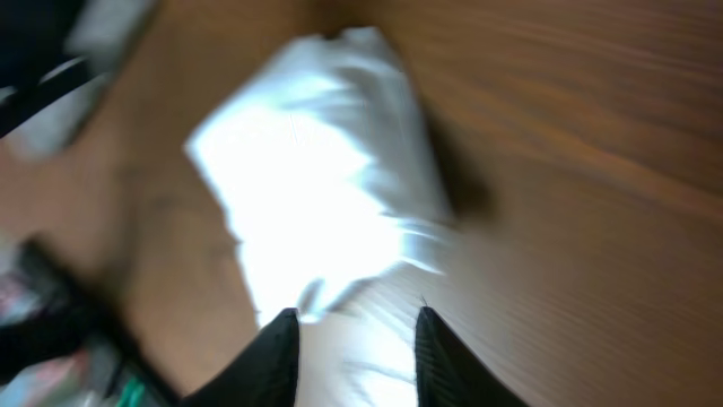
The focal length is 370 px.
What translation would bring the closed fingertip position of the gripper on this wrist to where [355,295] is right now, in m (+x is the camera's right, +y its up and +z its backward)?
(-0.002, -0.047, -0.225)

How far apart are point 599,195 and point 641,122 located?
5.2 cm

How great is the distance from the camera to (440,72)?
0.970ft

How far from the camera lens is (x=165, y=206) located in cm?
43.8

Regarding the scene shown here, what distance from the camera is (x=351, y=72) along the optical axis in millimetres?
279

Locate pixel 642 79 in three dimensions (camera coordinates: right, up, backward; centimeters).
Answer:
(18.5, 7.9, -23.6)

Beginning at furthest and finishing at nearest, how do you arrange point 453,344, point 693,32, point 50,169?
point 50,169 > point 693,32 > point 453,344

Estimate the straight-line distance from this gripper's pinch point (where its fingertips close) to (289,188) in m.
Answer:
0.200

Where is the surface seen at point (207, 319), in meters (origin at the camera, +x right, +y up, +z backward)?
(-0.165, -0.128, -0.398)

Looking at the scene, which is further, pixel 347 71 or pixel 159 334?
pixel 159 334

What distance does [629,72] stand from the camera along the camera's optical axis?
9.40 inches

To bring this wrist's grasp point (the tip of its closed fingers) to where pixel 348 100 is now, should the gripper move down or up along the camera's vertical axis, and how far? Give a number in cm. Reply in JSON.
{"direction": "up", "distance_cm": 10.9}

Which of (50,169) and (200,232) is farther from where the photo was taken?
(50,169)

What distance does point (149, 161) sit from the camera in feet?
1.493

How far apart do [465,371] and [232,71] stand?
1.340 ft

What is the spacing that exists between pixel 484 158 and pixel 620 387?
0.174 metres

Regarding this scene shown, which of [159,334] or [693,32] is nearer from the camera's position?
[693,32]

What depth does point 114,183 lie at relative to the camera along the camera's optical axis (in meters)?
0.487

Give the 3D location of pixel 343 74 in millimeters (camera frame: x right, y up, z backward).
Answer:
(-11, 96, -276)

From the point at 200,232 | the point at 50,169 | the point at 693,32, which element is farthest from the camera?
the point at 50,169

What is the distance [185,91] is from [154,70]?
2.75 inches

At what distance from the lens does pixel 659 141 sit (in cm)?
23.0

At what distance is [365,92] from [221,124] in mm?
127

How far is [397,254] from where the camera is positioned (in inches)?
10.26

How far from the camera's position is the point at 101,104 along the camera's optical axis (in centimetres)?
50.9

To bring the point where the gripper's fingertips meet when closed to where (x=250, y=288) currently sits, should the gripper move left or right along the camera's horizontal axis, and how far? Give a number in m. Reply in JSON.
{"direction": "left", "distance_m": 0.110}

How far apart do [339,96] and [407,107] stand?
0.060 meters
